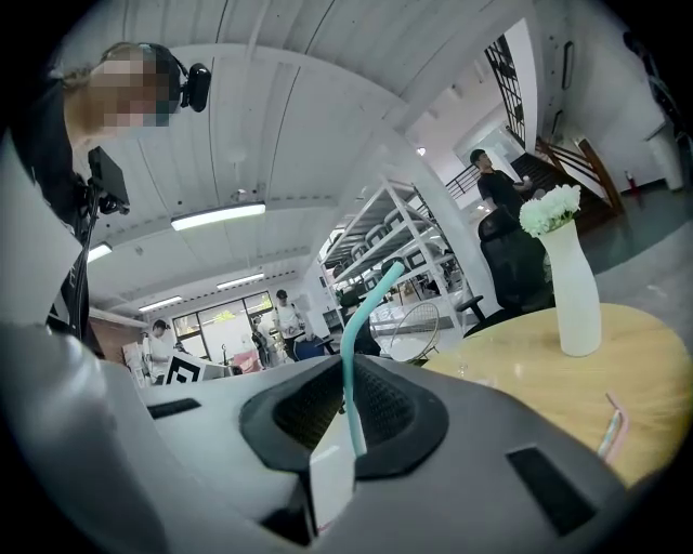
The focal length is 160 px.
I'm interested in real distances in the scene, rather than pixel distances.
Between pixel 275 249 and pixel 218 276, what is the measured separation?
5.005 ft

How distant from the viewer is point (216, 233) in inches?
89.54

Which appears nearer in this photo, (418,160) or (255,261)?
(418,160)

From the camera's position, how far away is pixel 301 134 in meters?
1.49

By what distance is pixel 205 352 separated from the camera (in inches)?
147.24

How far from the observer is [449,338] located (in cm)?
163.8

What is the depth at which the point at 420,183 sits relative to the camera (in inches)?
61.17

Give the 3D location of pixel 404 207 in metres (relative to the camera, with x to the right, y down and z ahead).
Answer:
(0.505, -0.610, 1.345)

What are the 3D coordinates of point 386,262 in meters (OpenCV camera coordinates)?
(0.460, -0.161, 1.913)

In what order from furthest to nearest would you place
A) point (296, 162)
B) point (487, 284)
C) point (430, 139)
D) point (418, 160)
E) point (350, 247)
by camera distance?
1. point (430, 139)
2. point (350, 247)
3. point (296, 162)
4. point (418, 160)
5. point (487, 284)

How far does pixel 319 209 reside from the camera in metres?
2.98

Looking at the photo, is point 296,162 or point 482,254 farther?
point 296,162

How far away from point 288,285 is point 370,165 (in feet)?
14.08

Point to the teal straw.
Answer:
[349, 344]

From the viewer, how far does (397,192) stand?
1604mm

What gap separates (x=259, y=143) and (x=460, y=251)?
7.834 feet

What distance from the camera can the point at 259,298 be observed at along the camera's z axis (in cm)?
489.6

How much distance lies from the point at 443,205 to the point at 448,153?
640.4 cm
